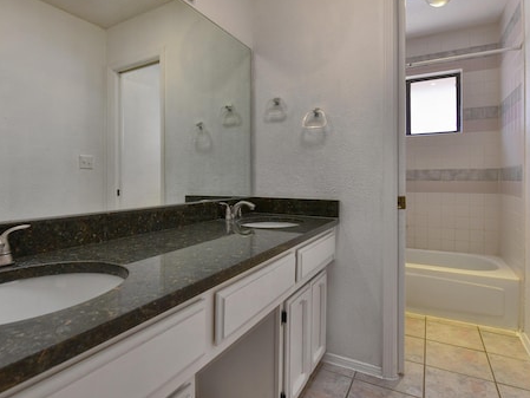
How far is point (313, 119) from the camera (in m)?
1.57
